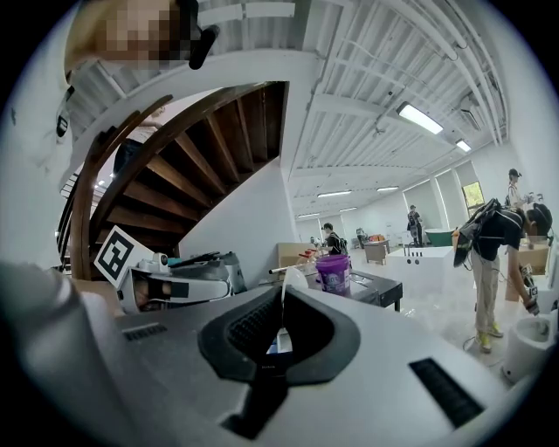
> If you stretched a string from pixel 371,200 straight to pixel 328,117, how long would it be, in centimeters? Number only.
395.3
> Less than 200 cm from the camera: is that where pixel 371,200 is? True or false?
false
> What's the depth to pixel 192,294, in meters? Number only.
0.139
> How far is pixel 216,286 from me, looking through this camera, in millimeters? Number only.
159
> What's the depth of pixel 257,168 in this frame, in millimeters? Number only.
1940
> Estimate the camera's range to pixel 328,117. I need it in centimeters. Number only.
147.9
